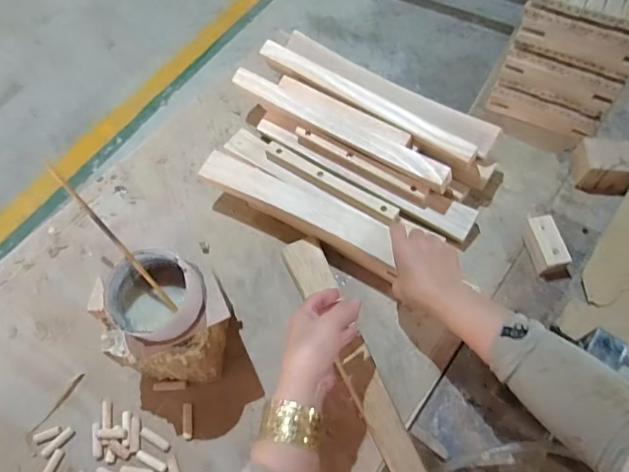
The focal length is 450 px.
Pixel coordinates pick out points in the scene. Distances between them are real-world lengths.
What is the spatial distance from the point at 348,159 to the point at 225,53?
1673 millimetres

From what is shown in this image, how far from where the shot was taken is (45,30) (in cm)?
229.1

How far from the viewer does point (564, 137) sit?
167.3cm

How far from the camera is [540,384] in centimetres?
39.9

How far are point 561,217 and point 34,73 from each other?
2300mm

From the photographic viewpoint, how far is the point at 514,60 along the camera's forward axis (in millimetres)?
1564

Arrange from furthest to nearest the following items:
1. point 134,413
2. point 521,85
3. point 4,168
point 4,168 → point 521,85 → point 134,413

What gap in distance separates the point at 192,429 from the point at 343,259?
0.30m

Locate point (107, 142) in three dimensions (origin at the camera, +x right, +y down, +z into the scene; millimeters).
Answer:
(-877, -397, 1906)

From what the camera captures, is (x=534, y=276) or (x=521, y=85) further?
(x=521, y=85)

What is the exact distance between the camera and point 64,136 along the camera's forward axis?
1.92 m

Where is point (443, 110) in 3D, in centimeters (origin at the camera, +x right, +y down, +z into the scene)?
(18.6, -18.2, 65.3)

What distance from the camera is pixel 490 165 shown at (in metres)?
0.66

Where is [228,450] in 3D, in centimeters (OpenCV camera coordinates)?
(-10.4, 25.7, 54.2)

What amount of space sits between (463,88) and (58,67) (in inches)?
73.18

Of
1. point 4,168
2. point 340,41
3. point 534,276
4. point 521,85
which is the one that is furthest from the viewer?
point 340,41

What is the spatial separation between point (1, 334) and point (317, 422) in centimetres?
49.9

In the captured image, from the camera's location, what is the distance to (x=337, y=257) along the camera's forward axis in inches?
26.01

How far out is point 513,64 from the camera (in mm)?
1579

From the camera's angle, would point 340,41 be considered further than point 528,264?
Yes

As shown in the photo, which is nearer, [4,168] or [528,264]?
[528,264]

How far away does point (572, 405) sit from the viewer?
14.77 inches

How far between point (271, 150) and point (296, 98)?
94mm
